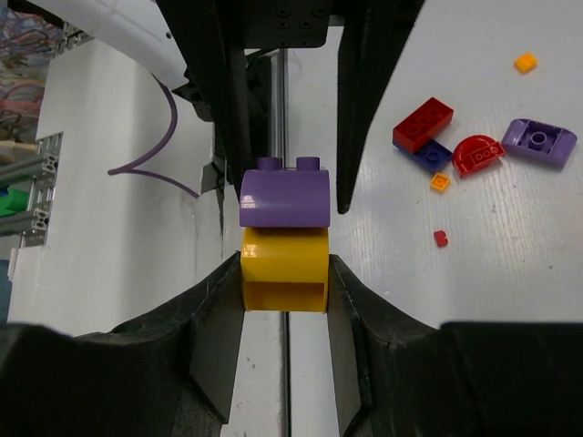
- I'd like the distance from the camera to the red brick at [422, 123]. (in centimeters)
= 40.6
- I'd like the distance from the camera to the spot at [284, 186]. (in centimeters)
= 12.7
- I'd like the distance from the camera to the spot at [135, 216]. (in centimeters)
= 60.2
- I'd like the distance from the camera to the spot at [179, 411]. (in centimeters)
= 6.8
